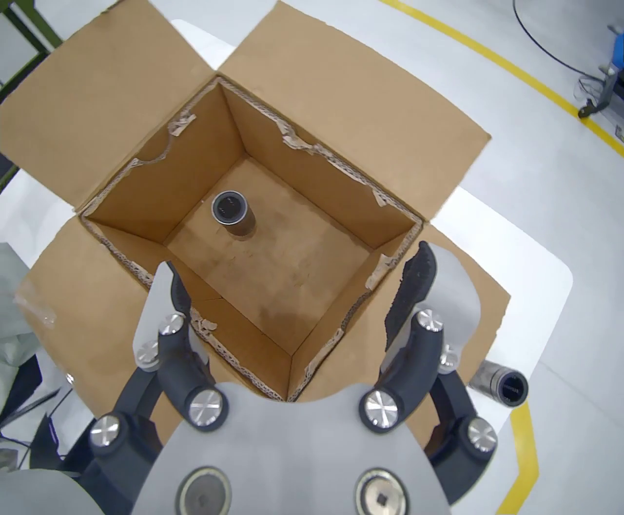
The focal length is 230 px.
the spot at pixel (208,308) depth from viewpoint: 285 mm.
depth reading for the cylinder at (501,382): 290 mm.
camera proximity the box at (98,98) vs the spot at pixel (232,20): The box at (98,98).
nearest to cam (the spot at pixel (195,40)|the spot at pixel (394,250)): The spot at pixel (394,250).
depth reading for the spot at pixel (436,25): 1315 mm.
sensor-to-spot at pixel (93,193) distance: 243 mm.
